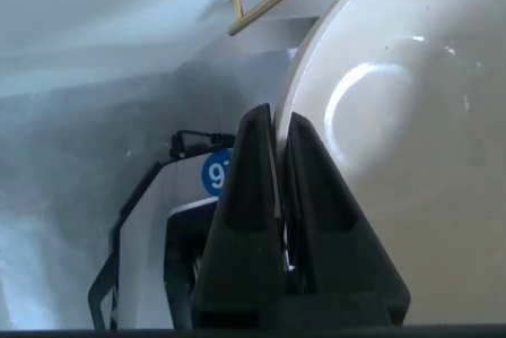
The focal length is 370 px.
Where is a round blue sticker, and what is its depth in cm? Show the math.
Position in the image: (216, 166)
Endpoints: (209, 193), (219, 150)
Size in the image = sqrt((219 - 209)^2 + (193 - 150)^2) = 44 px
True size: about 8.3 cm
Distance = focal length * true size / size in the image = 370 * 8.3 / 44 = 69.8 cm
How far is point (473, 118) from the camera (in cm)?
15.8
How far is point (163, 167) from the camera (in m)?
0.676
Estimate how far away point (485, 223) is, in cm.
15.6
